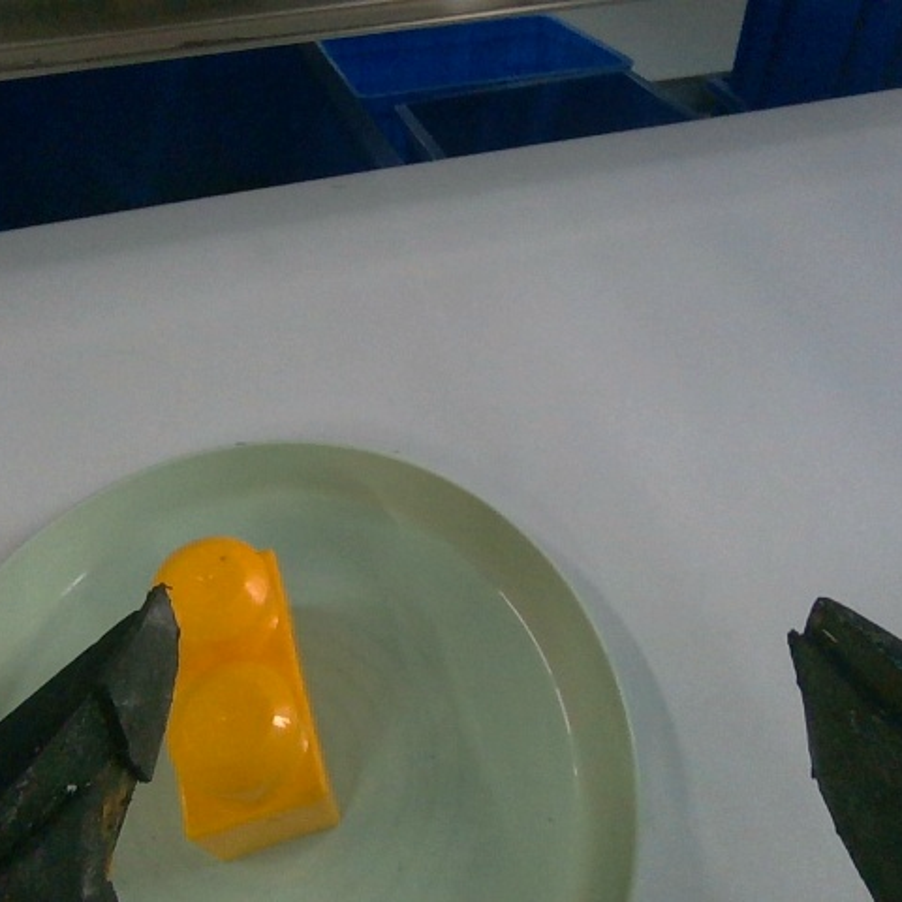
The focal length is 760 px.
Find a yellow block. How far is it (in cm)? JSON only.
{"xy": [239, 701], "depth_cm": 15.4}
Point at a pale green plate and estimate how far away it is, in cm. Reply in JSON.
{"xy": [549, 641], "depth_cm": 21.3}
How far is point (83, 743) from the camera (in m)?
0.078
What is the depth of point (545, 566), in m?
0.215
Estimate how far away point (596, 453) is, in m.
0.266
